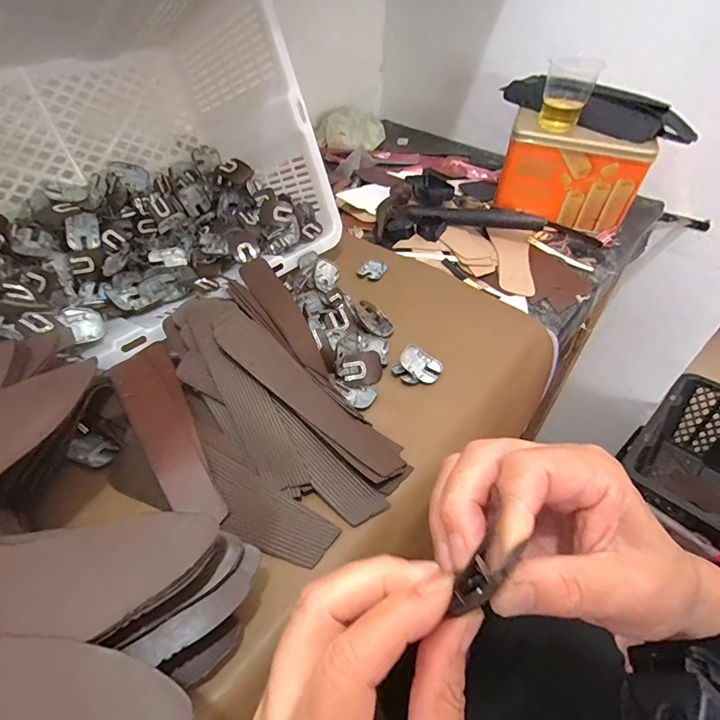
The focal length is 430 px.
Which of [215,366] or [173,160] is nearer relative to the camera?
[215,366]

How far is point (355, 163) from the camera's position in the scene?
706mm

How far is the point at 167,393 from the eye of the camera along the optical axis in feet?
1.148

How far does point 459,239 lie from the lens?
604 mm

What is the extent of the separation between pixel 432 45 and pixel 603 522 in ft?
3.213

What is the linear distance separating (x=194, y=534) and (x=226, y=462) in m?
0.095

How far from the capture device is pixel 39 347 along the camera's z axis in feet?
1.027

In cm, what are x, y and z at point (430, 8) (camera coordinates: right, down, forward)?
(13.4, -67.3, 83.1)

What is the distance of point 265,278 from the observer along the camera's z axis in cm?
44.2

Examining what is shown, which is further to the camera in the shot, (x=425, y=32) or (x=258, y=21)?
(x=425, y=32)

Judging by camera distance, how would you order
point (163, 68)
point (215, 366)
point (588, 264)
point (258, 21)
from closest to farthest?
point (215, 366), point (258, 21), point (163, 68), point (588, 264)

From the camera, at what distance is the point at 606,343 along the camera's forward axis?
3.355ft

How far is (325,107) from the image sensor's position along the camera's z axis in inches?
39.69

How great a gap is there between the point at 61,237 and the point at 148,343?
0.179 m

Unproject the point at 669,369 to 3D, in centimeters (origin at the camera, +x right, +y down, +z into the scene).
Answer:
(70.1, 2.1, 98.2)

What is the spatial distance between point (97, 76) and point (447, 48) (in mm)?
660

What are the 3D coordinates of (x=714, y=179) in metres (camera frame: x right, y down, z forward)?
(0.550, -0.280, 0.674)

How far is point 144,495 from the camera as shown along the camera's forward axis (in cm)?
31.4

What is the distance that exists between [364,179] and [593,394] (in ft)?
2.377

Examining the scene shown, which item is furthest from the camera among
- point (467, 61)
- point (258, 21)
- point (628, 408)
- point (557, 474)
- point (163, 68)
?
point (628, 408)

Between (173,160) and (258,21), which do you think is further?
(173,160)

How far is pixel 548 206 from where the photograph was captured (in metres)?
0.640

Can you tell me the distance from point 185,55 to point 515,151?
1.453ft
